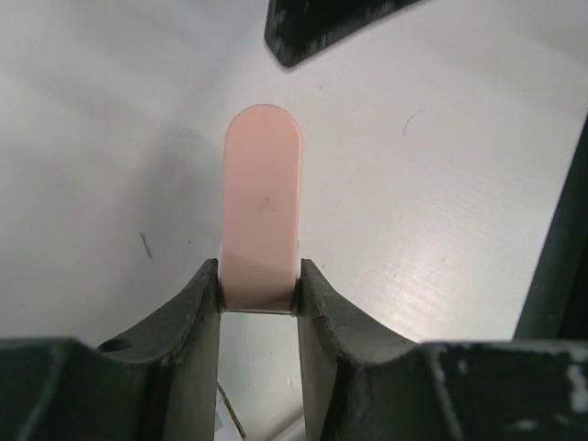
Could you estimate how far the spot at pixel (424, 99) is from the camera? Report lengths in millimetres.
218
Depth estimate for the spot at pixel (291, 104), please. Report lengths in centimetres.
20.5
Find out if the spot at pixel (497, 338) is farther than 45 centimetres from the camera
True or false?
False
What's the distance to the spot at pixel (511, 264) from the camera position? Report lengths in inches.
8.1
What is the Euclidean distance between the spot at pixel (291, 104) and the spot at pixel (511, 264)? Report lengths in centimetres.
13.7
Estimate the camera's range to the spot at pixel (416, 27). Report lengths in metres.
0.228
